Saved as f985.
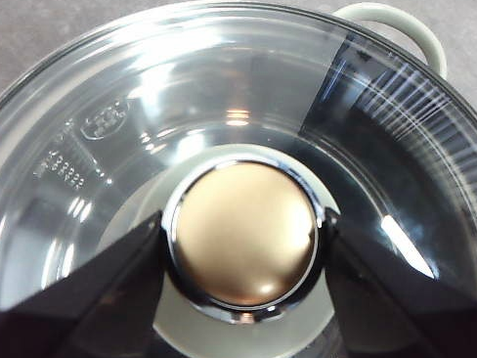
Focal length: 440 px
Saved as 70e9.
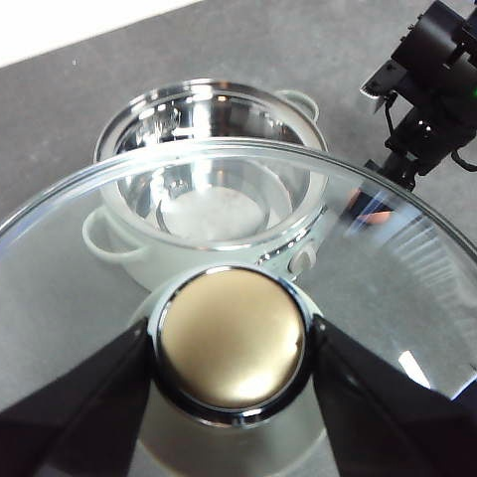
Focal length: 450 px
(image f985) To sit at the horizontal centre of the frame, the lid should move left.
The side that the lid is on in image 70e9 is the right.
